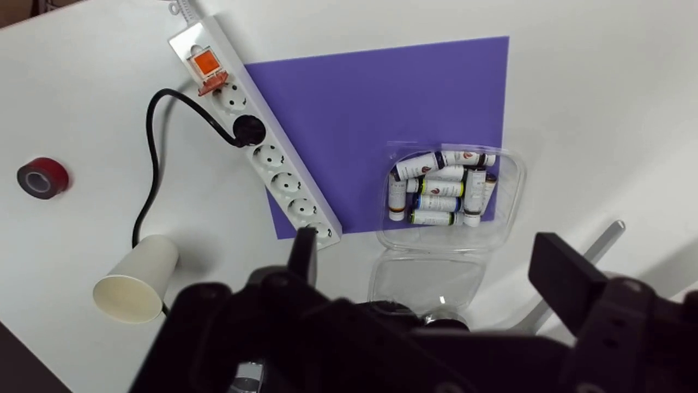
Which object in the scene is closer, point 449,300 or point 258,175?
point 258,175

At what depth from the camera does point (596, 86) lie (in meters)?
0.51

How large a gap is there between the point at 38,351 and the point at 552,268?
0.91m

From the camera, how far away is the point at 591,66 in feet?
1.62

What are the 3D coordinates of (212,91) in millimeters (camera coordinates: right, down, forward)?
(-161, -123, 465)

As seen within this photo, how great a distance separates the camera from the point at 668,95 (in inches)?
20.18

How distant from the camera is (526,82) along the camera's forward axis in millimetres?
502

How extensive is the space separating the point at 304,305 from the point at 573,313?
3.59 inches

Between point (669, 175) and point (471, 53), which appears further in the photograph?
point (669, 175)

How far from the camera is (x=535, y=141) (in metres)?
0.54

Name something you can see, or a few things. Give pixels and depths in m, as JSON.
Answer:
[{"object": "black plug", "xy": [250, 130], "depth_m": 0.475}, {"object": "purple sheet", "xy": [376, 98], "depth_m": 0.511}]

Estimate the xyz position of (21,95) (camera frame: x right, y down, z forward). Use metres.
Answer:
(-0.413, -0.128, 0.502)

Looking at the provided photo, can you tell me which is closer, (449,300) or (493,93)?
(493,93)

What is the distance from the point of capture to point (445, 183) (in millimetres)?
538

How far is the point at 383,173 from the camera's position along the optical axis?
561 mm

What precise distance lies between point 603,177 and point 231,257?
22.30 inches

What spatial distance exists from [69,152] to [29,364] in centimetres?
86.7

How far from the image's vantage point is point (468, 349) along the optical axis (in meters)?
0.09
